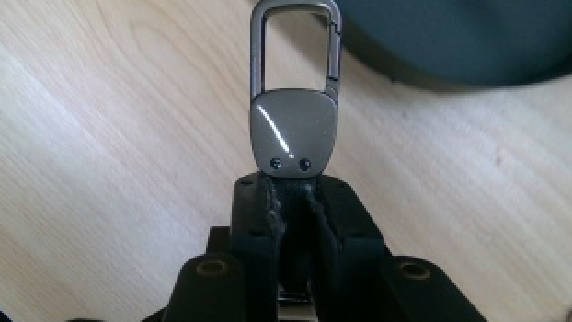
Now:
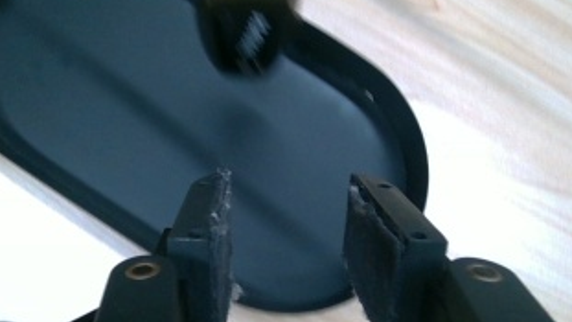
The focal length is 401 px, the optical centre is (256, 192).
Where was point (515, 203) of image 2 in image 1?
out of view
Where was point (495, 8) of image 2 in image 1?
out of view
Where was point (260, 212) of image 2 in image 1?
out of view
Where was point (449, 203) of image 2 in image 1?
out of view
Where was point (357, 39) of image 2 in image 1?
out of view
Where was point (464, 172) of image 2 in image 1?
out of view
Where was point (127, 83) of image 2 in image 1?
out of view
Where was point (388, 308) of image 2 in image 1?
on the gripper
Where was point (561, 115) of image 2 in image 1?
out of view
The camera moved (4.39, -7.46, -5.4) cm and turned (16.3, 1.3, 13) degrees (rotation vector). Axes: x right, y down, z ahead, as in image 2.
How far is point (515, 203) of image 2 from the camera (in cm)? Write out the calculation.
Match in image 1: out of view, so can't triangulate
Estimated depth: about 24.7 cm
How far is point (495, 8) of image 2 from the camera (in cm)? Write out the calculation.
Match in image 1: out of view, so can't triangulate
Estimated depth: about 26.5 cm
